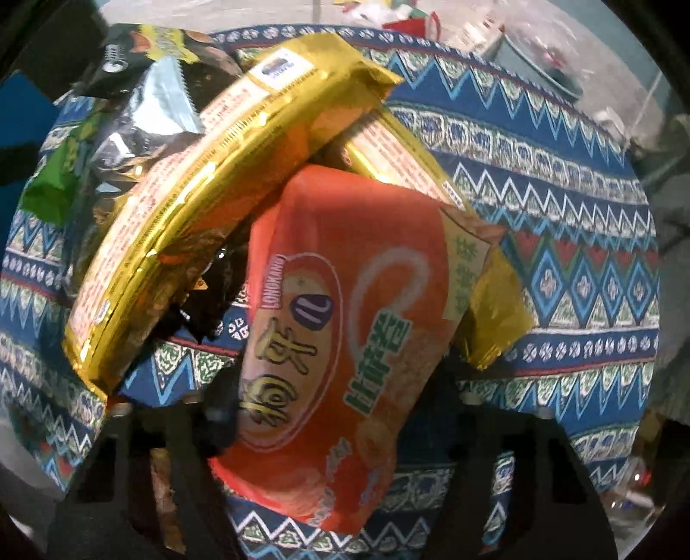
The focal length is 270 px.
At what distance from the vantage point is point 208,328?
104 mm

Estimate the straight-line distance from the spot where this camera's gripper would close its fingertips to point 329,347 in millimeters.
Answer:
66

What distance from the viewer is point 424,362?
68 mm

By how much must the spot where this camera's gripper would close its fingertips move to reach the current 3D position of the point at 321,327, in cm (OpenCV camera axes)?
(-0.4, -2.4, -6.3)

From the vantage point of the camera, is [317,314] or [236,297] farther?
[236,297]

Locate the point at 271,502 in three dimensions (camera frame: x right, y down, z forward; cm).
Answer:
(-1.9, 6.7, 5.6)

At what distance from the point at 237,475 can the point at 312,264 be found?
6.6cm

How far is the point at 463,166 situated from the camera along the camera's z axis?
4.55 inches

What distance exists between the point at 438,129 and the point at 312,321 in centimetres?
12.0

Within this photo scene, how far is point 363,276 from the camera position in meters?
0.07

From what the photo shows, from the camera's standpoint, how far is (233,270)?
0.10 metres

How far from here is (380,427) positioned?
0.07 meters

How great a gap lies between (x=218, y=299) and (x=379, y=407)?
0.250 feet

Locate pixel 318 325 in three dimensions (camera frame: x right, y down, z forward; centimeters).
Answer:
(-0.4, 1.2, 6.6)

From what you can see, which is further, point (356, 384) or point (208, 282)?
point (208, 282)

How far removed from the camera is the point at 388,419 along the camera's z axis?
0.221 ft

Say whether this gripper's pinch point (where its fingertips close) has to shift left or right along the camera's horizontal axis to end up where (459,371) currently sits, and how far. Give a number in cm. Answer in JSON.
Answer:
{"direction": "right", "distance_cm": 5.3}

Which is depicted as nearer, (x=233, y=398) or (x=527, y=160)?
(x=233, y=398)

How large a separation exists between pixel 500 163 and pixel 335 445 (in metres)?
0.15

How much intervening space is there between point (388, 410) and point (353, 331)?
2.6 centimetres

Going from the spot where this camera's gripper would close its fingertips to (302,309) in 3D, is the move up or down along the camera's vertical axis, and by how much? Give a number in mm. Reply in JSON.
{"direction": "up", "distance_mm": 29}

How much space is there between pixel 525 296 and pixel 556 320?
0.088 feet

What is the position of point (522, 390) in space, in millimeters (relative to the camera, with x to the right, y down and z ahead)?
(90, 54, 95)

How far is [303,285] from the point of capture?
67mm

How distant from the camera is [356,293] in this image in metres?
0.07
